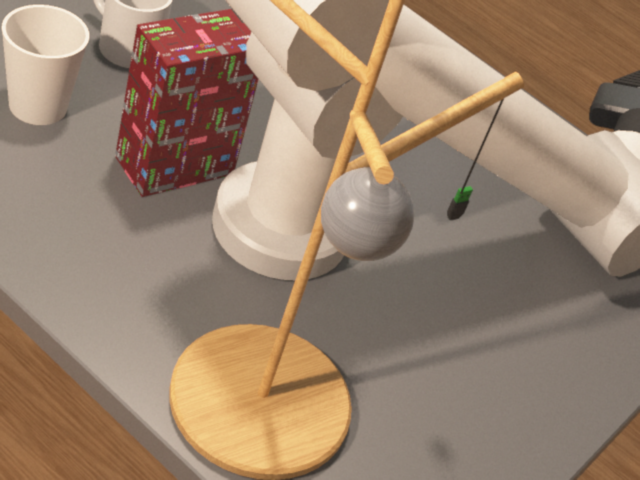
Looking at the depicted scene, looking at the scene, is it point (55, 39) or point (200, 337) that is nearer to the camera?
point (200, 337)

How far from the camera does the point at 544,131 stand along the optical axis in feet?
3.701

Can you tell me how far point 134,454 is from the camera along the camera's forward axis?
1837 millimetres

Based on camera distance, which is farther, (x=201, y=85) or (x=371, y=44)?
(x=201, y=85)

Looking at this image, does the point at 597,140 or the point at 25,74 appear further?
the point at 597,140

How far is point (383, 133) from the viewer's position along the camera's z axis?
3.536 ft

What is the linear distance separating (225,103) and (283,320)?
10.60 inches

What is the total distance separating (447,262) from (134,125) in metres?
0.334

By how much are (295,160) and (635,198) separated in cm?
35.3

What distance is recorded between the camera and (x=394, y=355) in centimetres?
112.9

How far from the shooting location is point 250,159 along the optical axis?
4.153 feet

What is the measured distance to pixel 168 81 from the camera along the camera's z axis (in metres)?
1.093

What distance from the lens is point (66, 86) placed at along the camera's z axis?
3.935 ft

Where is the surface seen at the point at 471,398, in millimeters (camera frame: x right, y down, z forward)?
(136, 142, 1115)

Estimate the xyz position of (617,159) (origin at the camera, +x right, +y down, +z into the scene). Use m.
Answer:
(0.296, -0.080, 1.234)

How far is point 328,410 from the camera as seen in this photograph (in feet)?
3.442

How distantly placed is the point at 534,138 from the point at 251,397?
13.62 inches
